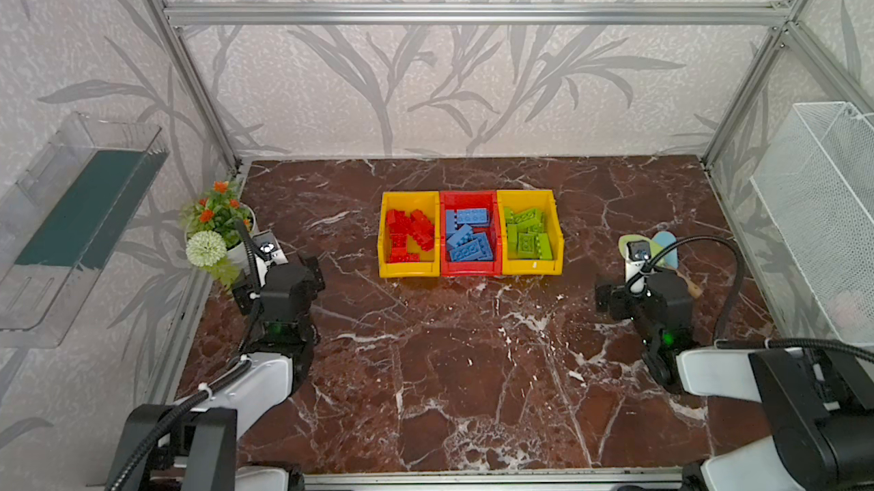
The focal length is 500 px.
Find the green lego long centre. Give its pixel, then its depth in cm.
(522, 243), 104.4 cm
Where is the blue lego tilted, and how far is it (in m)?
(466, 245), 1.036 m
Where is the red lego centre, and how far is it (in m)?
(401, 226), 1.040 m
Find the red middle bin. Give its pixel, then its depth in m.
(452, 201), 1.112 m
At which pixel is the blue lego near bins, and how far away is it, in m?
(463, 216), 1.079 m
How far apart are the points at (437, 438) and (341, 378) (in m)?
0.197
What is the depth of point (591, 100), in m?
1.151
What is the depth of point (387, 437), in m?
0.827
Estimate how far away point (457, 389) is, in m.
0.880
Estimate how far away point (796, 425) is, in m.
0.459
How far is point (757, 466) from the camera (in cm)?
55.5
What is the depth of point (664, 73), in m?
1.096
